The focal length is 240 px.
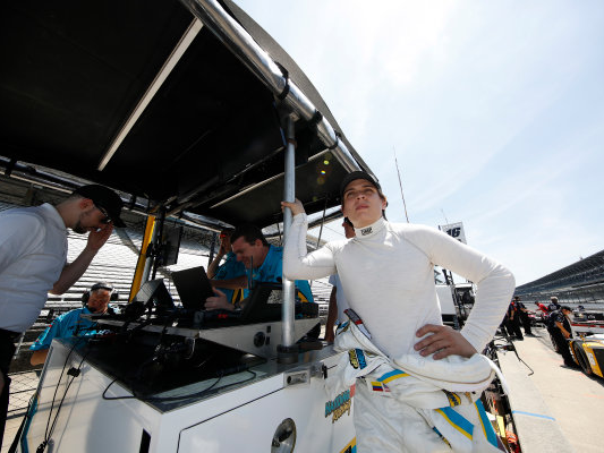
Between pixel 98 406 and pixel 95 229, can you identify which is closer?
pixel 98 406

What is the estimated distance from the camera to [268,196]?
2.79 metres

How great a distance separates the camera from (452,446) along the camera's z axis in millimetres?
834

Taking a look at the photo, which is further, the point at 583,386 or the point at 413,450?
the point at 583,386

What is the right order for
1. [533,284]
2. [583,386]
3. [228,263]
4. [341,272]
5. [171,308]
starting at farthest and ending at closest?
[533,284], [583,386], [228,263], [171,308], [341,272]

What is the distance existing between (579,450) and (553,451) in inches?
27.2

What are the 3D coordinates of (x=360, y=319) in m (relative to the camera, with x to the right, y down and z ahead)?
(0.29, 0.45, 1.15)

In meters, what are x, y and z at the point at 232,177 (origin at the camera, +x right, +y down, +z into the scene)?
(-0.58, -0.42, 2.10)

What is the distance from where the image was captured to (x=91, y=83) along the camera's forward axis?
1.55 metres

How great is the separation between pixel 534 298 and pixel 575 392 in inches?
2395

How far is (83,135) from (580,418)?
7.21 metres

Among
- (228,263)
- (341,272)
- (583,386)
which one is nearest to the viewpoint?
(341,272)

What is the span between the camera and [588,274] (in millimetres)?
32965

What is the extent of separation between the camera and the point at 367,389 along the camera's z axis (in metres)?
1.09

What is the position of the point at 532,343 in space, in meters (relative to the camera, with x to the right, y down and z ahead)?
(9.45, 4.80, 9.53)

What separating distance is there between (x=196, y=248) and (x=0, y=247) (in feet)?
43.4

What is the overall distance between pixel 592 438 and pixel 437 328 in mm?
4454

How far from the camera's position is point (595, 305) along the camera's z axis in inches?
1089

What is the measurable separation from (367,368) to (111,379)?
102 centimetres

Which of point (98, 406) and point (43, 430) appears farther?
point (43, 430)

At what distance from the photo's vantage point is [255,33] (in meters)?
1.27

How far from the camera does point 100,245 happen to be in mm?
1918

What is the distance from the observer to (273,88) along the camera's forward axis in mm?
1320
